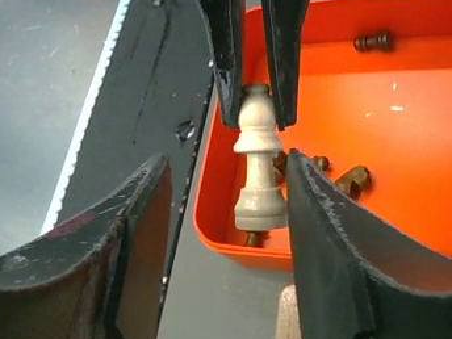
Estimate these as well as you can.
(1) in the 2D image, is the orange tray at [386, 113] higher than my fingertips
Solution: Yes
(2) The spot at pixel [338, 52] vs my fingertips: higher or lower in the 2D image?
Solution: Higher
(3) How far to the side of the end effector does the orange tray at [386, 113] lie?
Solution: Right 4.4 inches
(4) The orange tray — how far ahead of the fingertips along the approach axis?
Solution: 6.0 inches
